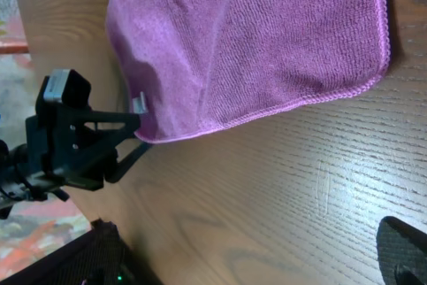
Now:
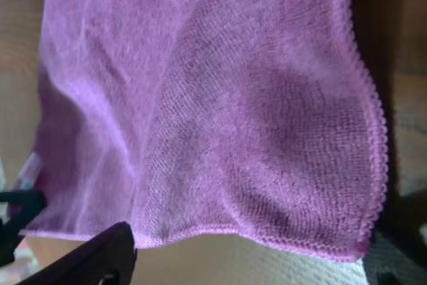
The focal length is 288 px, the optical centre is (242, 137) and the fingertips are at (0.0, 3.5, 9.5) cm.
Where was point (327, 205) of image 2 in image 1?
[349, 65]
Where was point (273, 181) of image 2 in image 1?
[311, 59]
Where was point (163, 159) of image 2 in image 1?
[229, 55]
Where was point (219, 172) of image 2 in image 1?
[271, 66]
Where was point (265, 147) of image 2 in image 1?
[305, 36]
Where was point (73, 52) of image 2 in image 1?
out of view
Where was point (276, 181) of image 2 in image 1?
[313, 59]
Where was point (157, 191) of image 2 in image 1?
[224, 80]
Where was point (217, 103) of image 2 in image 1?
[271, 11]
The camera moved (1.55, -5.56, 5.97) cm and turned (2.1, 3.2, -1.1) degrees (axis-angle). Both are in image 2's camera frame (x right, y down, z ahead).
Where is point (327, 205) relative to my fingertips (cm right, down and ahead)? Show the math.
In image 1: (349, 65)
Lens distortion: small
With the camera's turn undone = (349, 65) rotated by (-2.1, -3.2, 1.1) degrees = (331, 79)
Disparity in y = 79 - 205 = -126 px
Pixels from centre = 79 - 137 = -58 px
Depth = (focal length · move down - pixels from centre · move ahead) / disparity = (288 · (-5.56) - (-58) · 5.97) / (-126) = (-1601.28 - (-346.26)) / (-126) = -1255.02 / (-126) = 10.0 cm
Right of the camera = (x - centre x) · depth / focal length = (327 - 242) · 10.0 / 288 = 3.0 cm
Down from the camera = (y - centre y) · depth / focal length = (205 - 137) · 10.0 / 288 = 2.4 cm
Offset = (right, down, depth) - fingertips = (3.0, 2.4, 10.0) - (0.0, 3.5, 9.5) = (3.0, -1.1, 0.5) cm
Would closing now pinch that exact spot? maybe
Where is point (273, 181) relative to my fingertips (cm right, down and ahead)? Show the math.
In image 1: (311, 59)
Lens distortion: small
With the camera's turn undone = (311, 59) rotated by (-2.1, -3.2, 1.1) degrees = (295, 72)
Disparity in y = 72 - 181 = -109 px
Pixels from centre = 72 - 137 = -65 px
Depth = (focal length · move down - pixels from centre · move ahead) / disparity = (288 · (-5.56) - (-65) · 5.97) / (-109) = (-1601.28 - (-388.05)) / (-109) = -1213.23 / (-109) = 11.1 cm
Right of the camera = (x - centre x) · depth / focal length = (273 - 242) · 11.1 / 288 = 1.2 cm
Down from the camera = (y - centre y) · depth / focal length = (181 - 137) · 11.1 / 288 = 1.7 cm
Offset = (right, down, depth) - fingertips = (1.2, 1.7, 11.1) - (0.0, 3.5, 9.5) = (1.2, -1.8, 1.6) cm
Would closing now pinch that exact spot? no
